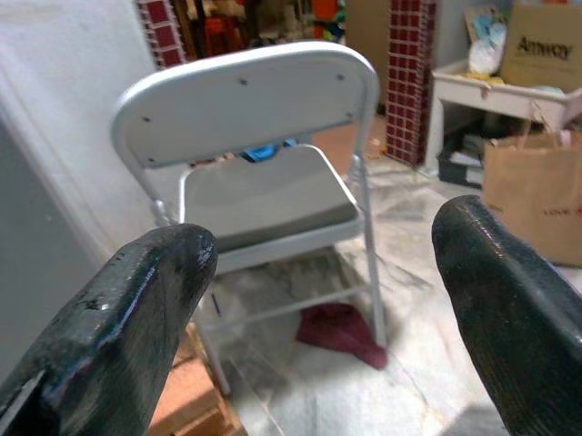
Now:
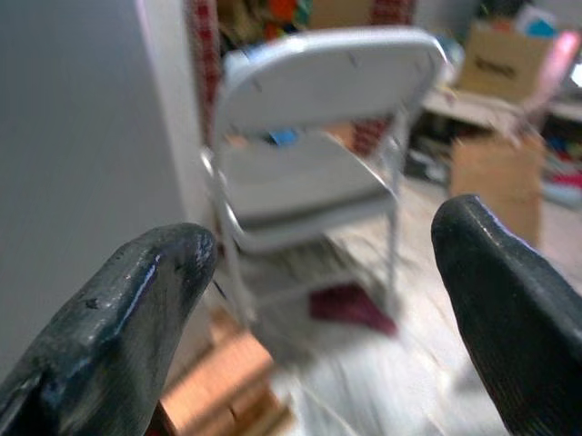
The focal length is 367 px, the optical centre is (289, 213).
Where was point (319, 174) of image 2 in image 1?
[285, 192]
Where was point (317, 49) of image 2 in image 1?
[189, 74]
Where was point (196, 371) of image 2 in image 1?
hidden
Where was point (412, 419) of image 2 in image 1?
out of view
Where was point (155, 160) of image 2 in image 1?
[26, 201]
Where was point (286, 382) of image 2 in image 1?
[255, 410]
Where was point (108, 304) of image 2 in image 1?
on the gripper
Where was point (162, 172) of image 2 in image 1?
[39, 211]
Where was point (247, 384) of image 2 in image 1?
[192, 411]
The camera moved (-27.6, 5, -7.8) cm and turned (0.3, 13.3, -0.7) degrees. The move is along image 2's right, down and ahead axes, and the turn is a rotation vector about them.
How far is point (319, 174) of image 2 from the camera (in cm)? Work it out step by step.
Match in image 1: (285, 192)
Lens distortion: small
Without the rotation = (285, 192) rotated by (-0.3, -13.3, 0.7) degrees = (198, 193)
Shift in x = 198 - 319 = -121 px
Pixels from centre = 198 - 289 = -91 px
Depth = (focal length * move right - pixels from centre * move ahead) / shift = (367 * (-27.6) - (-91) * (-7.8)) / (-121) = (-10129.2 - 709.8) / (-121) = -10839 / (-121) = 89.6 cm
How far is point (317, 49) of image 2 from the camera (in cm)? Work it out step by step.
Match in image 1: (189, 74)
Lens distortion: small
Without the rotation = (189, 74) rotated by (-0.3, -13.3, 0.7) degrees = (92, 61)
Shift in x = 92 - 317 = -225 px
Pixels from centre = 92 - 289 = -197 px
Depth = (focal length * move right - pixels from centre * move ahead) / shift = (367 * (-27.6) - (-197) * (-7.8)) / (-225) = (-10129.2 - 1536.6) / (-225) = -11665.8 / (-225) = 51.8 cm
